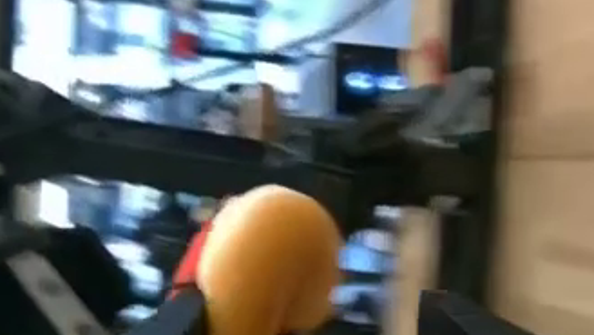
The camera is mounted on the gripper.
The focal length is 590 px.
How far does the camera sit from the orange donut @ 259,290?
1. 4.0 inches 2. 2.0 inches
1
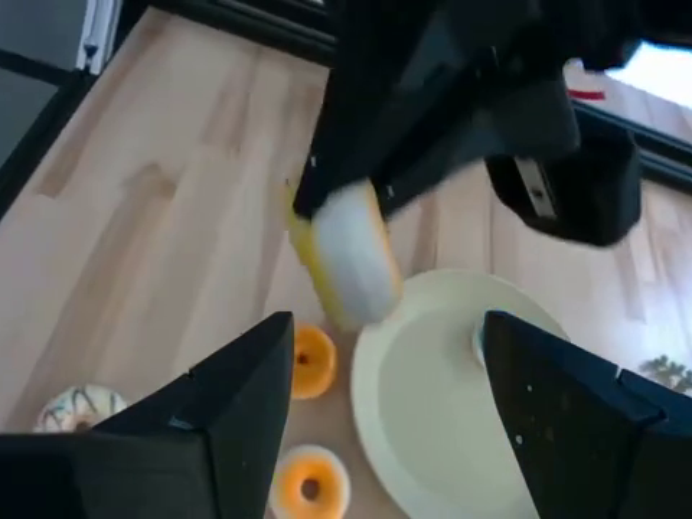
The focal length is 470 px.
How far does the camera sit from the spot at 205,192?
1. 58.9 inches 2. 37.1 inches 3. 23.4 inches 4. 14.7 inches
4
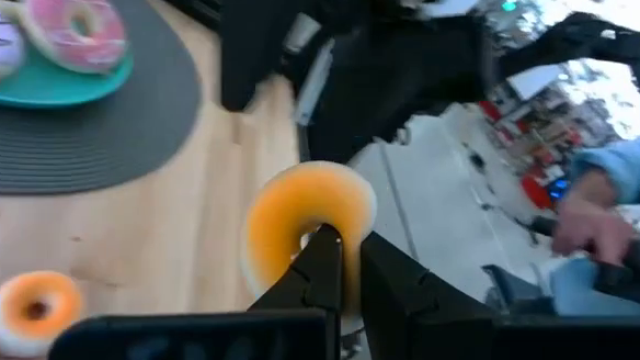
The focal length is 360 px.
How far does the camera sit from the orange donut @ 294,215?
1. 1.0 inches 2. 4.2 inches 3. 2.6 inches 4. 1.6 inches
2
